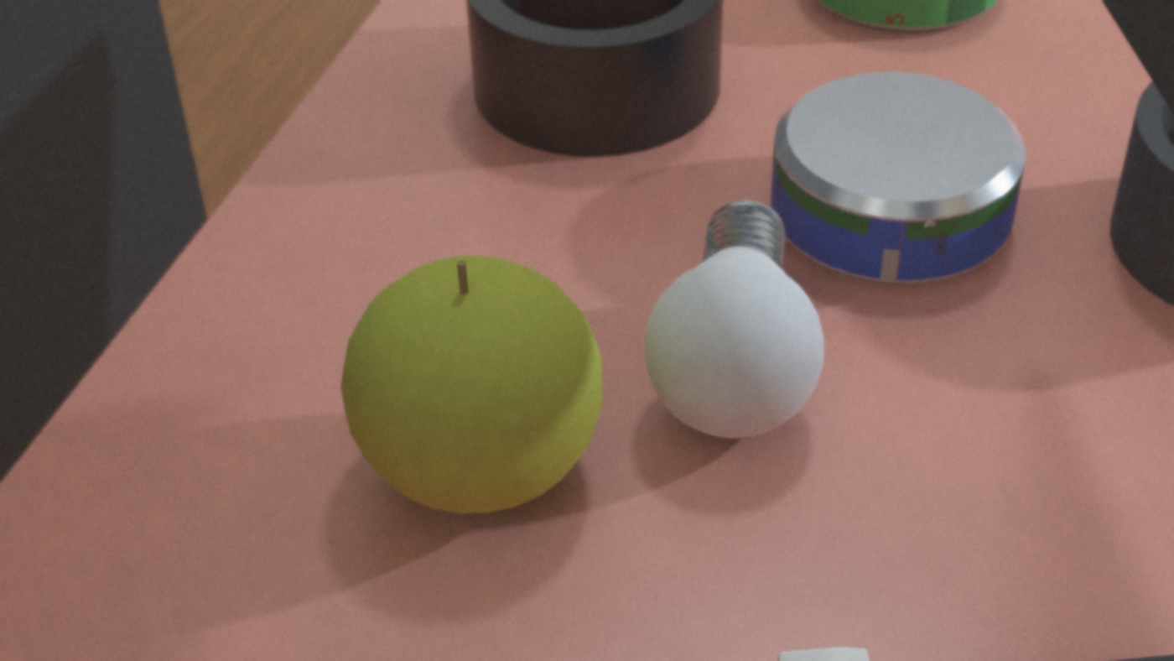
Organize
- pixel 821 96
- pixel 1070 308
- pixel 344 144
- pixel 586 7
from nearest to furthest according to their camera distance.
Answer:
pixel 1070 308
pixel 821 96
pixel 344 144
pixel 586 7

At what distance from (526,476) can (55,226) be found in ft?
1.633

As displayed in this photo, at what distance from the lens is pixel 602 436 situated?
1.678ft

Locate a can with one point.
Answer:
(896, 177)

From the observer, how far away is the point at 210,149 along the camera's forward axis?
2.158 meters

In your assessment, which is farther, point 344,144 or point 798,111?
point 344,144

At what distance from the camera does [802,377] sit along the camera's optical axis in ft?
1.582

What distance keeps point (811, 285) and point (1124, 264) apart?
0.107 meters

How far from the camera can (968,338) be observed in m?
0.541

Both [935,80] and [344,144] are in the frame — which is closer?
[935,80]

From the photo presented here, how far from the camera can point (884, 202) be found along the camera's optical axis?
0.540m

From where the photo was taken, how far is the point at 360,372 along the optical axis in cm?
45.8

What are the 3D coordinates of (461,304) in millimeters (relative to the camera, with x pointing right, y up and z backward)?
(-34, 7, -453)

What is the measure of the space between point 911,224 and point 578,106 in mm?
136

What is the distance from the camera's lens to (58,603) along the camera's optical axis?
1.533 feet

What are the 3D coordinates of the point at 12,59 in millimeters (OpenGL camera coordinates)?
(-279, 131, -807)

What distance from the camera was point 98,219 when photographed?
35.76 inches

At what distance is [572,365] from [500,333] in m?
0.023
